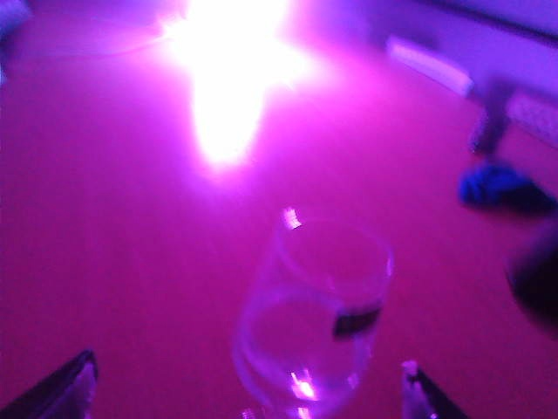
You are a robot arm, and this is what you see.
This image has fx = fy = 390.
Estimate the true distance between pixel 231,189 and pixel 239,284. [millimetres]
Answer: about 206mm
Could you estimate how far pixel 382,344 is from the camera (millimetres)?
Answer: about 422mm
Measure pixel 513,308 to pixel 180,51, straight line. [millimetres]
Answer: about 1098mm
